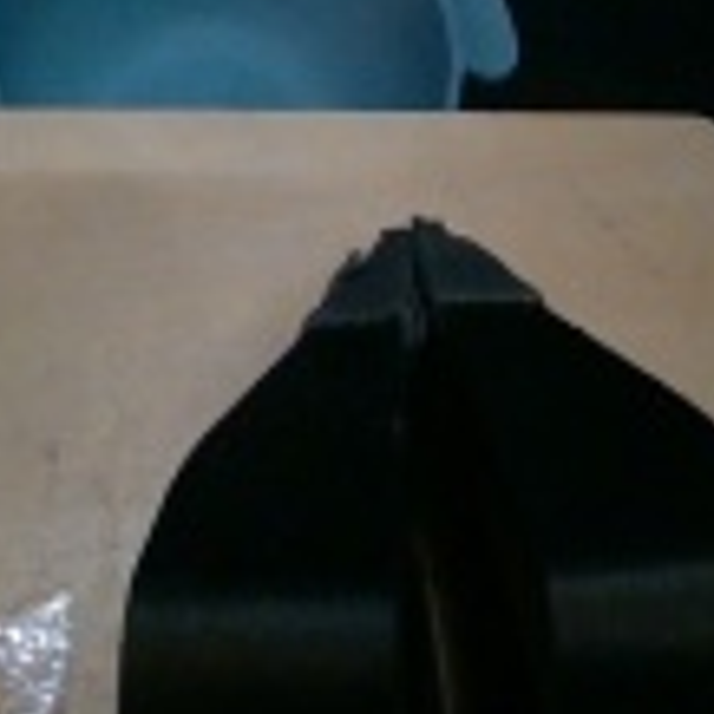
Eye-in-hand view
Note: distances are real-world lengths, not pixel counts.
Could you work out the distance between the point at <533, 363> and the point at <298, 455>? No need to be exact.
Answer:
Around 3 cm.
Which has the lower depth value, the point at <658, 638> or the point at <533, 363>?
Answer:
The point at <658, 638>.
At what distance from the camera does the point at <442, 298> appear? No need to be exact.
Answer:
Around 12 cm.
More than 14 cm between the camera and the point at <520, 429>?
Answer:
No.
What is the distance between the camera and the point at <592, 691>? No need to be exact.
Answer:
Around 7 cm.
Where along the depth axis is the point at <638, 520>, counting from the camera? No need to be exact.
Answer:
Around 8 cm.
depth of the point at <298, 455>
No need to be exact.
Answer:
Around 9 cm.
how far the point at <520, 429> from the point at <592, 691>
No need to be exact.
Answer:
Around 2 cm.
